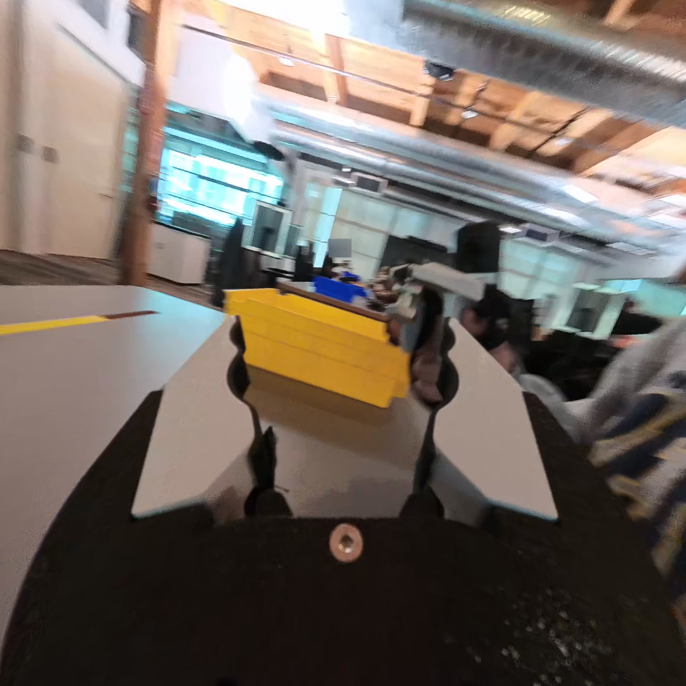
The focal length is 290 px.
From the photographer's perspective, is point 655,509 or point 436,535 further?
point 655,509

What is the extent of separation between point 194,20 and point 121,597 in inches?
221.98

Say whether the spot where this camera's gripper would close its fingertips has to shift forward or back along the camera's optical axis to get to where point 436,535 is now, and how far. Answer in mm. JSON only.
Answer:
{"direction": "back", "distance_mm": 101}

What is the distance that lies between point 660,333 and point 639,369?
4.4 centimetres

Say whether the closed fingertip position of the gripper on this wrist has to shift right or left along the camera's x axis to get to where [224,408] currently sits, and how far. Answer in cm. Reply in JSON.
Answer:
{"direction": "left", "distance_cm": 3.3}

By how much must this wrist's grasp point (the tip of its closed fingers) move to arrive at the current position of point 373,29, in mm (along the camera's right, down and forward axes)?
(228, -2331, 1999)

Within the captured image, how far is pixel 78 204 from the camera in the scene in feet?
12.01

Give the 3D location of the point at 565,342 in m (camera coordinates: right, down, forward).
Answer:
(1.513, -0.001, 1.959)

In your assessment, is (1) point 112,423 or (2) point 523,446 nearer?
(2) point 523,446

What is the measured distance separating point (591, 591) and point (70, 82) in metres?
5.25

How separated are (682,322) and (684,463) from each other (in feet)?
0.58

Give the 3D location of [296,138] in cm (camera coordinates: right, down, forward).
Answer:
(-76.1, -335.7, 473.2)

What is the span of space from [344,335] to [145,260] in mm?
3695

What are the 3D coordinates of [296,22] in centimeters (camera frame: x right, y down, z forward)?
(-37.9, -258.8, 232.2)

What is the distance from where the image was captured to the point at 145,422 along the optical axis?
0.08m

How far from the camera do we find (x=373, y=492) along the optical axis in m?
0.26

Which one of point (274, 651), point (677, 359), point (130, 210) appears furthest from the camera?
point (130, 210)

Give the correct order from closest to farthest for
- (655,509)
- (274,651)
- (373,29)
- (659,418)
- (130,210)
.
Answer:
(274,651) < (655,509) < (659,418) < (373,29) < (130,210)

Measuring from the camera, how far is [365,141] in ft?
14.04

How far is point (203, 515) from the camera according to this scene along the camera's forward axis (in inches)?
2.36

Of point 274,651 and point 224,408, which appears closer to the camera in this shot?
point 274,651

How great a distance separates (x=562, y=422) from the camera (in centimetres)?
32.2

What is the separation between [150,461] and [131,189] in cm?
387.4

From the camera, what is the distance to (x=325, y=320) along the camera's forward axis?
0.61 metres

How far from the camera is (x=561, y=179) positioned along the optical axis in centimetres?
383.8

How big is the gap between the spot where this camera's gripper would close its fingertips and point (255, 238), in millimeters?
1911

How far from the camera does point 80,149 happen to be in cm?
349.9
